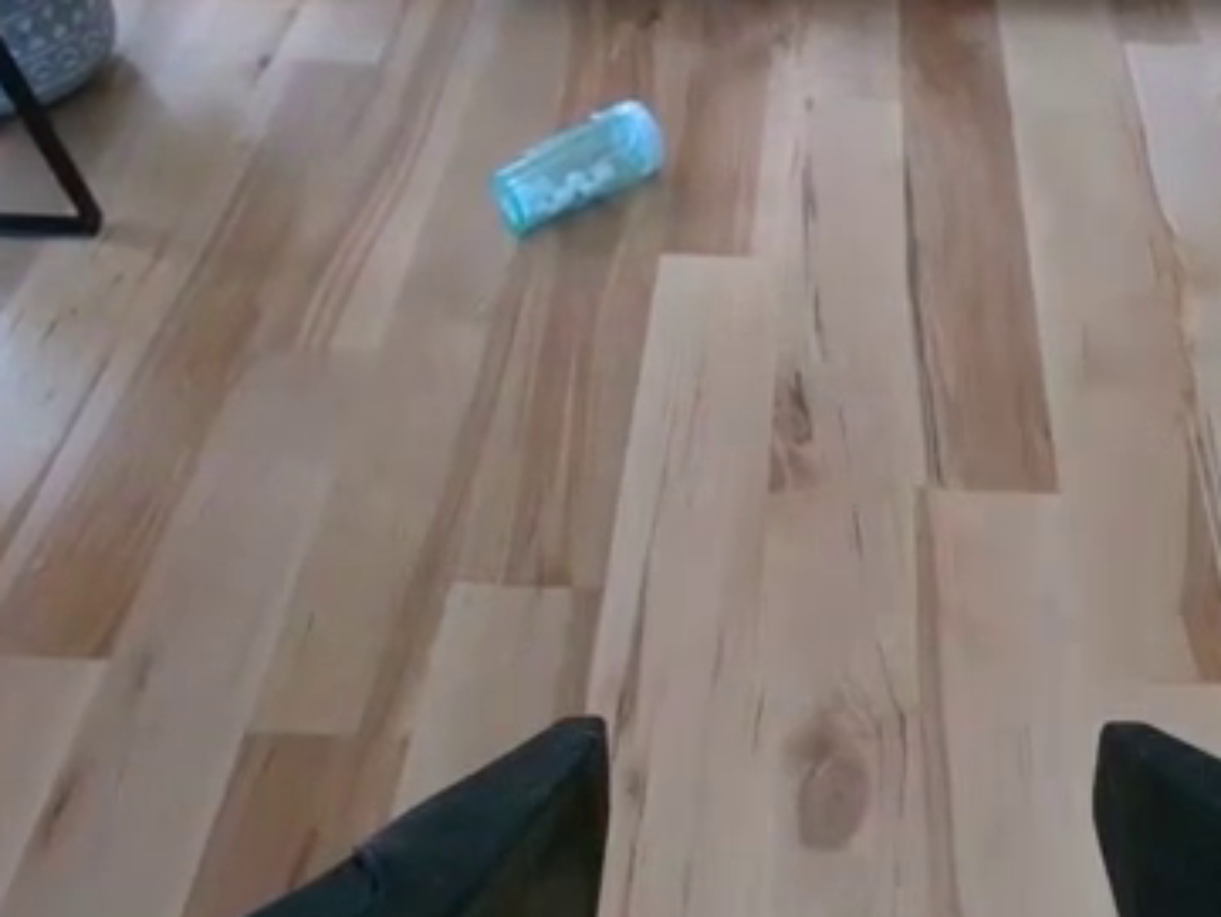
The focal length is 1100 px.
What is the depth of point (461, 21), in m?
0.480
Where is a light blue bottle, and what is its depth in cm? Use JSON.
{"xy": [600, 157], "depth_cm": 40.2}
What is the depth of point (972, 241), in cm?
39.8
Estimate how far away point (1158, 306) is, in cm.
38.0
